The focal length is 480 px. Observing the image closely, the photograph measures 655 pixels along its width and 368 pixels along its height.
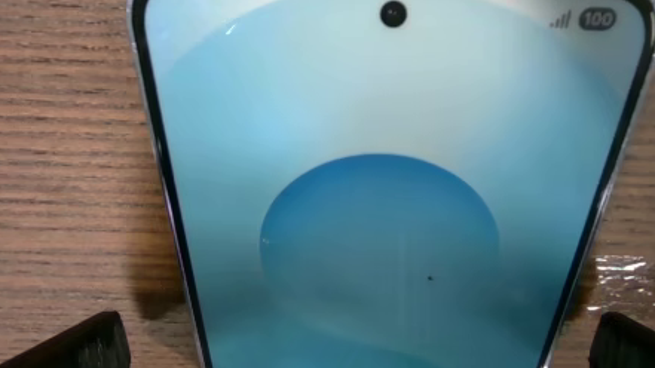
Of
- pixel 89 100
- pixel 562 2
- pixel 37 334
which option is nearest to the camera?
pixel 562 2

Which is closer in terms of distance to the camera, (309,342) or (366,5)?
(366,5)

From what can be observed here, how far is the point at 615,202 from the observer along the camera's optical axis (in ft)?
0.28

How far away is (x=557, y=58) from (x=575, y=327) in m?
0.07

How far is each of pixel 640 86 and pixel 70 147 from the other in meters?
0.09

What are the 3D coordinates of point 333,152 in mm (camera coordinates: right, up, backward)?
(1, 5, -74)

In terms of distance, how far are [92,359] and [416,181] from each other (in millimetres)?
64

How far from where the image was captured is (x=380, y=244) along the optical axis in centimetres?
8.3

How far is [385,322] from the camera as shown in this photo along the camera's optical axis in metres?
0.09

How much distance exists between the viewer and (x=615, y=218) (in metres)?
0.09

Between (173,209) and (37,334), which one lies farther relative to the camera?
(37,334)

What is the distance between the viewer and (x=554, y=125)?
0.226 feet

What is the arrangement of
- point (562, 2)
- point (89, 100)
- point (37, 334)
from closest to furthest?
point (562, 2)
point (89, 100)
point (37, 334)

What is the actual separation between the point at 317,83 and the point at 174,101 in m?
0.02

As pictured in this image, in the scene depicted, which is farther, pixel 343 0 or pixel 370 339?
pixel 370 339

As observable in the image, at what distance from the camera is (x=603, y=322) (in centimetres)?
8.9

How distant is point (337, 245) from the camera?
84 mm

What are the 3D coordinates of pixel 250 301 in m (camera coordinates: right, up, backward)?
(-0.014, -0.022, -0.093)

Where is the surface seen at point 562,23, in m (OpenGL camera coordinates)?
(0.031, 0.021, -0.061)

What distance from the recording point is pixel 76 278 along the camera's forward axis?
4.05 inches

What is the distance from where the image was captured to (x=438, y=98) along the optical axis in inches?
2.67

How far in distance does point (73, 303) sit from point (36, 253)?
14mm

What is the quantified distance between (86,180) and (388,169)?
5.5 centimetres
